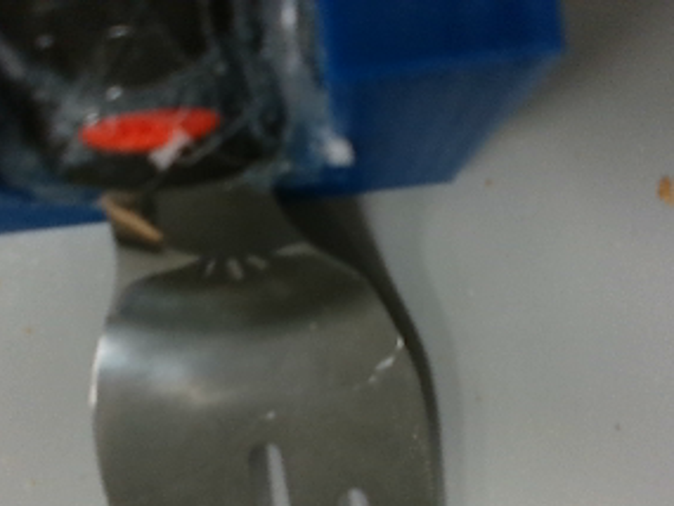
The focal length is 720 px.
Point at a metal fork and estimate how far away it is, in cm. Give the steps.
Location: (251, 348)
Edges: (95, 393), (413, 373)
Span in the image = √((413 - 95)² + (393 - 373)²) = 319 px
True span ≈ 3.9 cm
Depth = focal length · true span / span in the image = 720 · 3.9 / 319 = 8.8 cm
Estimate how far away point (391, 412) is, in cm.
8.9
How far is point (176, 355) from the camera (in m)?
0.087
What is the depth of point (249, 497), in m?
0.094
